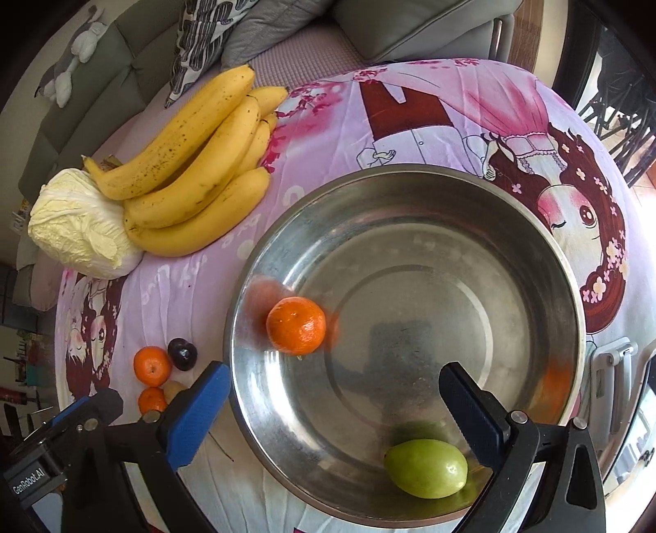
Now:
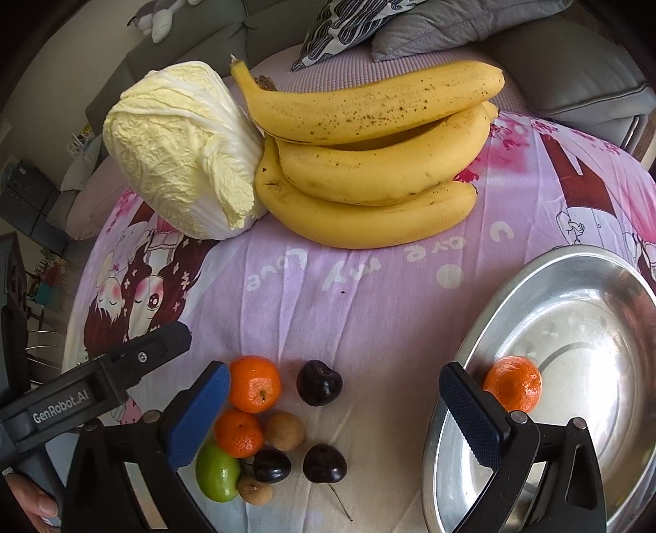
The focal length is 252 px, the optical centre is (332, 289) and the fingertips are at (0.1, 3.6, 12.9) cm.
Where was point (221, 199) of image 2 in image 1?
[99, 254]
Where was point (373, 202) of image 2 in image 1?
[180, 219]
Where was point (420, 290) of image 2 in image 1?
[228, 267]
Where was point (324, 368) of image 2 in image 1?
[181, 342]
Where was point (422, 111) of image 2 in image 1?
[185, 142]
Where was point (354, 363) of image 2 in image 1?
[200, 333]
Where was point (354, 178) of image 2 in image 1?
[162, 209]
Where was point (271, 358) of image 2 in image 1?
[160, 345]
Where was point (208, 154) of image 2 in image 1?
[84, 230]
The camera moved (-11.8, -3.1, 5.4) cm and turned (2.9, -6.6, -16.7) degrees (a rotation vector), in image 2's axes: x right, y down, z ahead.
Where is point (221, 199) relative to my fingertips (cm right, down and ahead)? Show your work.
Match in image 1: (99, 254)
Lens distortion: too large to triangulate
Estimated depth: about 13.3 cm
Right of the camera: about -6.6 cm
Down from the camera: about -5.3 cm
From the fingertips = (right, down, depth) - fingertips = (-6.6, -5.3, 13.3) - (0.1, 3.6, 12.9) = (-6.7, -8.9, 0.4) cm
Between the fingers? no
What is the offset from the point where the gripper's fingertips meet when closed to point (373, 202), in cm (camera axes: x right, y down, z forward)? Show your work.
Match in image 1: (180, 219)
Lens distortion: too large to triangulate
Estimated depth: about 15.4 cm
Right of the camera: about 2.6 cm
Down from the camera: about -5.6 cm
From the fingertips = (right, down, depth) - fingertips = (2.6, -5.6, 15.4) - (0.1, 3.6, 12.9) = (2.5, -9.2, 2.5) cm
Between the fingers? no
